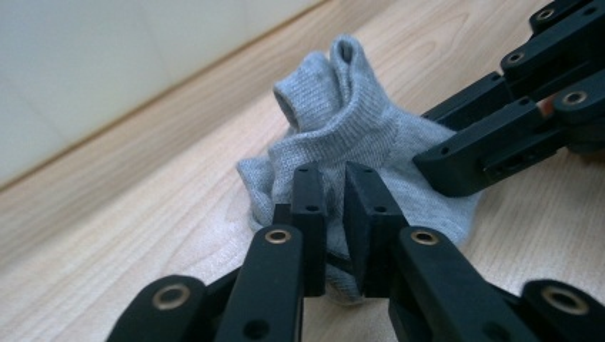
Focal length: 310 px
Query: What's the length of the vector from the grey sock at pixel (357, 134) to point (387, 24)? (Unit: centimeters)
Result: About 15.3 cm apart.
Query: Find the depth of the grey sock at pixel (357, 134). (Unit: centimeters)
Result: That's 9.6 cm.
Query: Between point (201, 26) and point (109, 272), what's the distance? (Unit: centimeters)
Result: Looks like 12.5 cm.
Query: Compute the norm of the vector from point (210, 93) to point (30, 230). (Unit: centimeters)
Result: My estimate is 10.2 cm.
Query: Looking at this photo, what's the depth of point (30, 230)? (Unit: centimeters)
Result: That's 12.4 cm.
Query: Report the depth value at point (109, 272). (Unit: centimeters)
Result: Depth: 11.3 cm.
